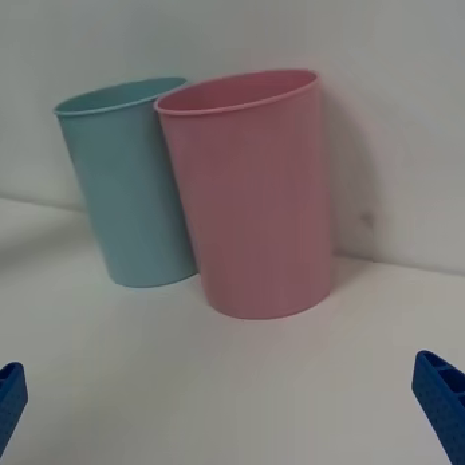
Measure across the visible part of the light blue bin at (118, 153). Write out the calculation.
Real span ~ 26.5 cm
Opposite edges: (119, 84), (131, 286)
Span in the image = sqrt((131 - 119)**2 + (286 - 84)**2) = 202 px
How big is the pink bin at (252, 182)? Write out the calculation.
Real span ~ 27.0 cm
Opposite edges: (233, 75), (289, 313)
Span in the image = sqrt((289 - 233)**2 + (313 - 75)**2) = 244 px
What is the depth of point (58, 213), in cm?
94.4
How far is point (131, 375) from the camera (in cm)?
49.8
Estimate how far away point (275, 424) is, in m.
0.414
